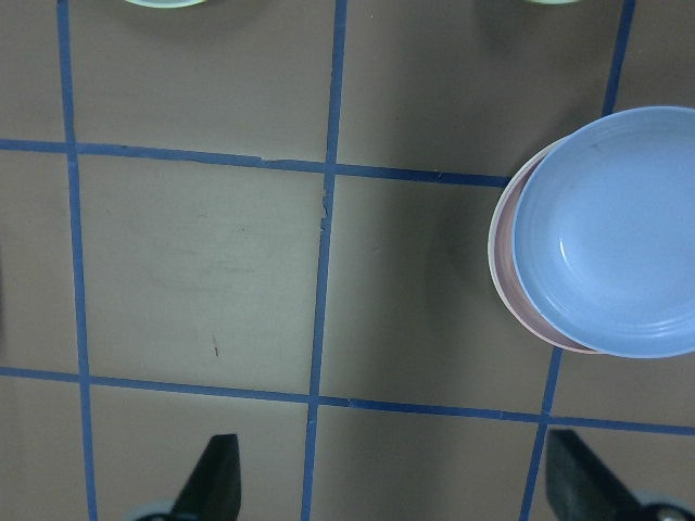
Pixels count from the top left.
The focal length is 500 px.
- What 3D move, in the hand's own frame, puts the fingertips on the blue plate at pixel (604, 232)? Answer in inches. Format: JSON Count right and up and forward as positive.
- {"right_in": 8.8, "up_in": 2.1, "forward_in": 12.2}
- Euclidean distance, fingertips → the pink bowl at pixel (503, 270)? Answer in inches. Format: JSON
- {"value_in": 12.9}
